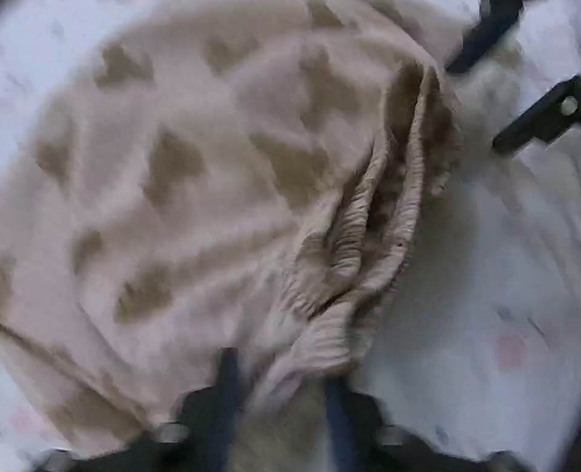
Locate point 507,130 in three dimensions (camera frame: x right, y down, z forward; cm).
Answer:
(9.2, -4.7, 13.7)

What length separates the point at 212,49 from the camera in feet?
0.649

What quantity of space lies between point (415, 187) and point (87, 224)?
0.503 feet

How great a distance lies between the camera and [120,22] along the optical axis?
24.3 centimetres

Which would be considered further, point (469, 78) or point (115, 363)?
point (469, 78)

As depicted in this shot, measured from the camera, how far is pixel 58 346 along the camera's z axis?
0.156 m

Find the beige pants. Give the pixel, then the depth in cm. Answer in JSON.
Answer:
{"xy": [215, 164], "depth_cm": 17.5}

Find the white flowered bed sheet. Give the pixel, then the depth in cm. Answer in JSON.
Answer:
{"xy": [489, 304], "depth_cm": 16.4}

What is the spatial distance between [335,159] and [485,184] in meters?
0.088

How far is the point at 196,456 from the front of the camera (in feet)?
0.232

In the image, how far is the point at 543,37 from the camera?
0.232m

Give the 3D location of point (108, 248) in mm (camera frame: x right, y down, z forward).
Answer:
(-88, 5, 166)

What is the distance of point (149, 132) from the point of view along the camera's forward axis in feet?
0.598

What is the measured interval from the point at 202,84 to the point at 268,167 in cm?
6.6

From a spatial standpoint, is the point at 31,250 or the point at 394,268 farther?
the point at 31,250

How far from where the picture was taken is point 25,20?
25.2 cm

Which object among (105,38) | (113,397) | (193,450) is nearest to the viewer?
(193,450)

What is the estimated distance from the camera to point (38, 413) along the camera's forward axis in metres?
0.154

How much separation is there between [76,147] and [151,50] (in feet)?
0.243
